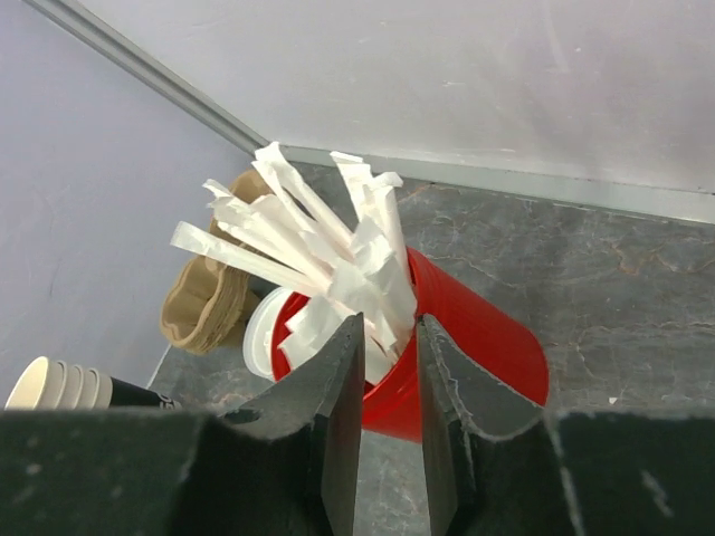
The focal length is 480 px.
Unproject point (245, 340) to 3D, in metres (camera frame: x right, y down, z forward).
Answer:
(-0.110, 0.071, 0.488)

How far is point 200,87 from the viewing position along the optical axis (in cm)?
67.1

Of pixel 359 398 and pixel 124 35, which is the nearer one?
pixel 359 398

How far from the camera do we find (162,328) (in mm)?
564

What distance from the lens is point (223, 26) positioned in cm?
45.4

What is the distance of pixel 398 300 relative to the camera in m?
0.188

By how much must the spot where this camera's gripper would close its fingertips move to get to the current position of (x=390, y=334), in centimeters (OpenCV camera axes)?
(0.3, 0.9, 4.5)

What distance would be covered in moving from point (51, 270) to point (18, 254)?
0.136ft

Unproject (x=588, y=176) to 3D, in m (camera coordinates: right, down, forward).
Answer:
(0.182, -0.072, 0.367)

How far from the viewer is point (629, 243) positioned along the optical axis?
1.040ft

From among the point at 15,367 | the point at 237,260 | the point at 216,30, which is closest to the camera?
the point at 237,260

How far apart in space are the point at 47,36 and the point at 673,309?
710 millimetres

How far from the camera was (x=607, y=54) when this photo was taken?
24.6 centimetres

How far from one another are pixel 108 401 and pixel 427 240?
0.380m

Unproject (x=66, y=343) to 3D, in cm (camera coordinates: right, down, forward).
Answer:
(-39.9, 10.4, 69.4)

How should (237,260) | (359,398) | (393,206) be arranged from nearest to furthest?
(359,398) → (393,206) → (237,260)

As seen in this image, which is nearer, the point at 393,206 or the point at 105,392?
the point at 393,206

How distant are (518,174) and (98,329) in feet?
2.013

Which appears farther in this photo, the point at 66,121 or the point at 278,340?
the point at 66,121

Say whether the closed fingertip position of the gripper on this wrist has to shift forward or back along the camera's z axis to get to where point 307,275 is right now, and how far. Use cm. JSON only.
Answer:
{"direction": "forward", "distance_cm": 12.9}

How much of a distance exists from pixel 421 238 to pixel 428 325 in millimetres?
329

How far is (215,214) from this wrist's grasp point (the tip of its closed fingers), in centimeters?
14.2

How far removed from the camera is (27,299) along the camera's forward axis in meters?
0.653

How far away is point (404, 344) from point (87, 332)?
0.639 m

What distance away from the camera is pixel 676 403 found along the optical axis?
0.263 metres

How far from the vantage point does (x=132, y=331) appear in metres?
0.743

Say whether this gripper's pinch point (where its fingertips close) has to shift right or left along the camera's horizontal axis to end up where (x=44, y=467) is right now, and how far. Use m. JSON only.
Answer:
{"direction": "left", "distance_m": 0.031}
